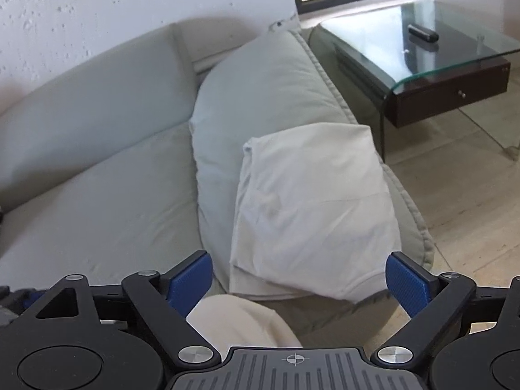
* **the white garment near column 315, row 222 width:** 9.4 inches
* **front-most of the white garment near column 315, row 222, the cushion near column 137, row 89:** the white garment
